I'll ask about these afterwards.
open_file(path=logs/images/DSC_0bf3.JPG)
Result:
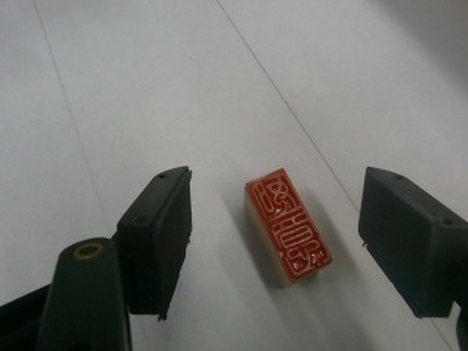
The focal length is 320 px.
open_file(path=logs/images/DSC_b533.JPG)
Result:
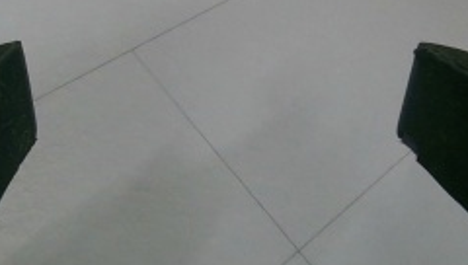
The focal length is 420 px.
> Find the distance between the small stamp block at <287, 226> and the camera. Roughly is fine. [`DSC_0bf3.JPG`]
10 centimetres
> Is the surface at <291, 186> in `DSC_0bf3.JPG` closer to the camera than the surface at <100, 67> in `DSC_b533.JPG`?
yes
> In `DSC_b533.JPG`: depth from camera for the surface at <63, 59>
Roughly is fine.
15 centimetres
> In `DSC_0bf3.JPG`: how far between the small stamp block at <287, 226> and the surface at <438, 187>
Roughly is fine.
8 centimetres
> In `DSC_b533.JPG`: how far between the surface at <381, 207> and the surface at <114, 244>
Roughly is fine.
9 centimetres
